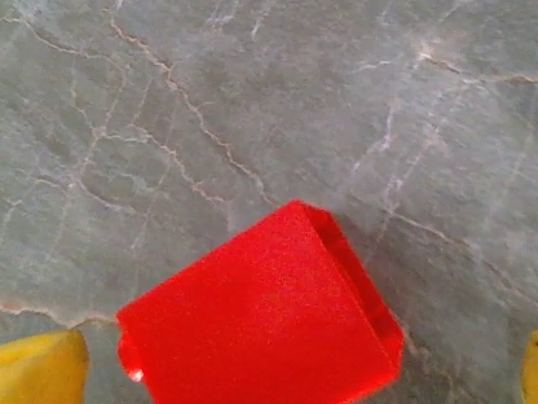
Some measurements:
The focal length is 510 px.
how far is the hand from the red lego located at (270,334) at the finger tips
Around 1.6 centimetres, I'd say.
